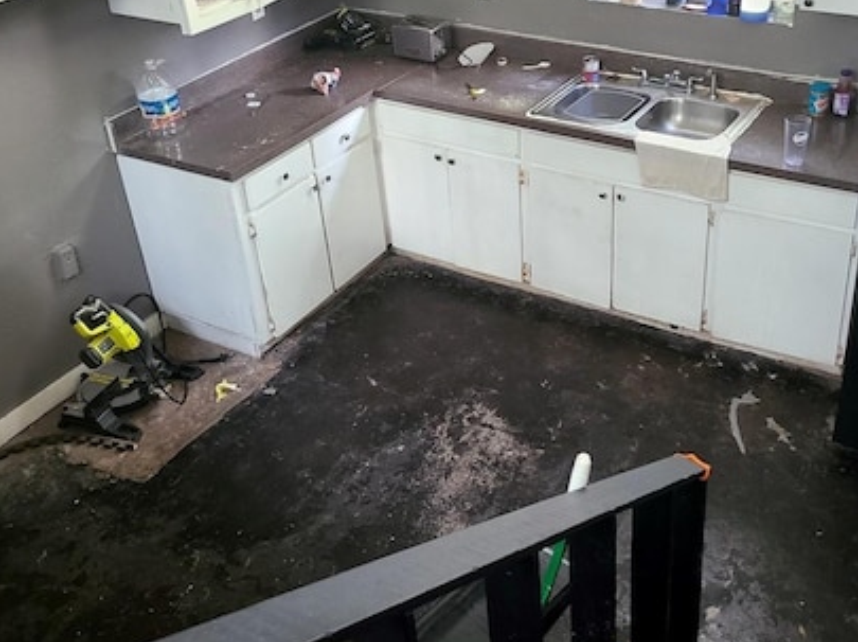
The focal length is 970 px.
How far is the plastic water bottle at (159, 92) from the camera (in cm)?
347.7
